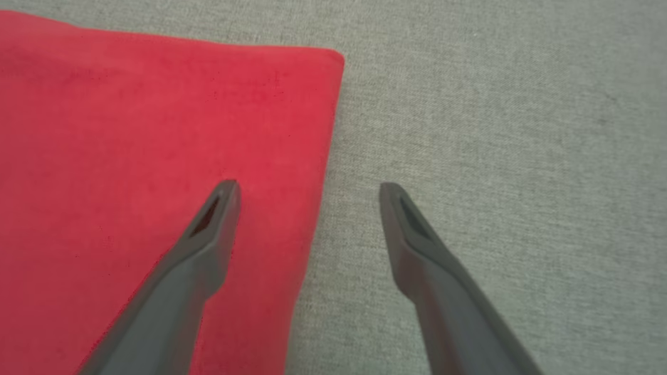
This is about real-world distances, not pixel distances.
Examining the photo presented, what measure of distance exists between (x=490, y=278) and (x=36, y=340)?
16.1 cm

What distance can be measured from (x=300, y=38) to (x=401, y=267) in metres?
0.130

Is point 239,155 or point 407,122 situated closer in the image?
point 239,155

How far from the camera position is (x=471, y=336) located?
0.222 ft

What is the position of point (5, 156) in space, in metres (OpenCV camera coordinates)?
(-0.120, -0.011, 0.114)

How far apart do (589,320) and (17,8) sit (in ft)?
1.005

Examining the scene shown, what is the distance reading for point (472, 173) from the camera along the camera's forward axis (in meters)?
0.159

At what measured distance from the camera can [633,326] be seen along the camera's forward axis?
147mm

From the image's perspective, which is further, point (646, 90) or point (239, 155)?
point (646, 90)

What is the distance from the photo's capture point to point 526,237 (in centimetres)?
15.3

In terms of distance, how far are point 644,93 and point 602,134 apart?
0.041 meters

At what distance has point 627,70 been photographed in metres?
0.192

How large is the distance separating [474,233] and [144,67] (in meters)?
0.150

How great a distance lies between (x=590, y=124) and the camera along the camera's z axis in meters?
0.176

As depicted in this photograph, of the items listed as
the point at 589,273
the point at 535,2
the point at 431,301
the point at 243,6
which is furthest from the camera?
the point at 535,2

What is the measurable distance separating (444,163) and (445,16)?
8.9 centimetres

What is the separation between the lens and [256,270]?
0.385 ft

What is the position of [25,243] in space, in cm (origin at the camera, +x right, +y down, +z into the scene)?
(-10.4, 2.0, 10.8)

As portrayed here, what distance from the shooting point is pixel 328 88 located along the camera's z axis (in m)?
0.140

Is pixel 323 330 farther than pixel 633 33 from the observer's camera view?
No

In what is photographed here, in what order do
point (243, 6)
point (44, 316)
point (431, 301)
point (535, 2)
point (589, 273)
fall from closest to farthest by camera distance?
point (431, 301) < point (44, 316) < point (589, 273) < point (243, 6) < point (535, 2)

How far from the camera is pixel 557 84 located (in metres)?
0.182

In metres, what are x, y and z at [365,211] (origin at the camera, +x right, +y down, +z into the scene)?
(0.013, 0.010, 0.148)
